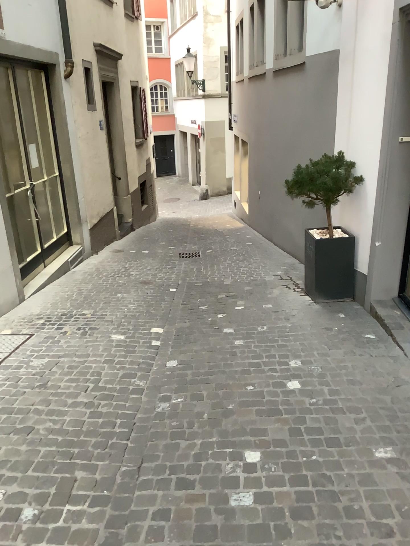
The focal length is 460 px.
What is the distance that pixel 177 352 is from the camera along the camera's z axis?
3.73 m

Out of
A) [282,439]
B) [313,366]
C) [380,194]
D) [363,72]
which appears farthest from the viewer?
[363,72]

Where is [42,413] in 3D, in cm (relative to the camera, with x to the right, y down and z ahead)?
(-101, 88, 281)

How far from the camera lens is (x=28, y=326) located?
14.1 feet

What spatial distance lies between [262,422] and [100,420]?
3.19 feet

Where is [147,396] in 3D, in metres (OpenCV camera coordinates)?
(-0.39, 0.83, 3.03)

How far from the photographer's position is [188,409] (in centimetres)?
285

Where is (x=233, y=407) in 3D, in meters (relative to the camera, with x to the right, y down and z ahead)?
(0.17, 0.85, 2.85)

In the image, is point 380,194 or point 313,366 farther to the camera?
point 380,194

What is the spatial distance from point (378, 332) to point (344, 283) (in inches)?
38.6

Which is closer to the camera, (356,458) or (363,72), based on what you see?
(356,458)

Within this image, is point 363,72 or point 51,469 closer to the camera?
point 51,469

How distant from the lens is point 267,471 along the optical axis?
88.0 inches

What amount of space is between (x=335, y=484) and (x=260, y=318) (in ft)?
7.76

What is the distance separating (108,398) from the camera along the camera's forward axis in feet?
9.82

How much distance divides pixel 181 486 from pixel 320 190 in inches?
127

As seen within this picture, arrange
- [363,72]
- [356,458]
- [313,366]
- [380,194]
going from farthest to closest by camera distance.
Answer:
[363,72] > [380,194] > [313,366] > [356,458]

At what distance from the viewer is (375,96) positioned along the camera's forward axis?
12.8ft

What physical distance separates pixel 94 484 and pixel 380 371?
2043 mm

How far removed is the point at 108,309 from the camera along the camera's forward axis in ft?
15.6

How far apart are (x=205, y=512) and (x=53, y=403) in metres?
1.36

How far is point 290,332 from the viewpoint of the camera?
4.00 meters

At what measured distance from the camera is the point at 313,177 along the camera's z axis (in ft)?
15.2
